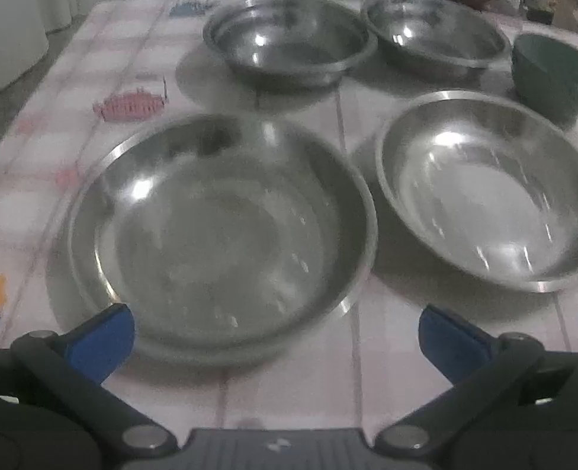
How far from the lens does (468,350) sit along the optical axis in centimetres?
11.0

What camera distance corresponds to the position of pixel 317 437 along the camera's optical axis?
2.48 inches

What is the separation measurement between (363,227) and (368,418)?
115mm

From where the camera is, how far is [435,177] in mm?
339

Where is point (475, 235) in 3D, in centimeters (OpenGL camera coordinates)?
(13.7, -0.2, -30.5)

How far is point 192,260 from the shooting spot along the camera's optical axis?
0.945ft

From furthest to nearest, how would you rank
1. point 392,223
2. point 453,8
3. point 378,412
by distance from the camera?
point 453,8
point 392,223
point 378,412

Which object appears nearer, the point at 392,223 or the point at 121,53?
the point at 392,223

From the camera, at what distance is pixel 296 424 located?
0.741 feet

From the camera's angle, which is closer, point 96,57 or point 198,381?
point 198,381

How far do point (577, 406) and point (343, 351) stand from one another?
0.645ft

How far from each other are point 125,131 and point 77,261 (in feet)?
0.542

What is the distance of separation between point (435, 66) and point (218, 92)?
0.211m

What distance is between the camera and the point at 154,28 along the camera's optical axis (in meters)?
0.488

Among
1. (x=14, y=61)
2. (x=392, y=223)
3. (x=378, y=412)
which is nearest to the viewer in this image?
(x=378, y=412)

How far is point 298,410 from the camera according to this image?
231 millimetres

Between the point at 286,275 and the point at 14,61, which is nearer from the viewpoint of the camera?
the point at 286,275

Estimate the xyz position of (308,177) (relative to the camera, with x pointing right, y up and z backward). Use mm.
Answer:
(14, 41, -314)

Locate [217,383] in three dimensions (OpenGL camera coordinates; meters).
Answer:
(-0.040, -0.084, -0.238)

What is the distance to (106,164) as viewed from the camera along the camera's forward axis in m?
0.289

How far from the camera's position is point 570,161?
319 mm

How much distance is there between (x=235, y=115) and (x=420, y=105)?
0.501 ft

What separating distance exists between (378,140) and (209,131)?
12.6 cm
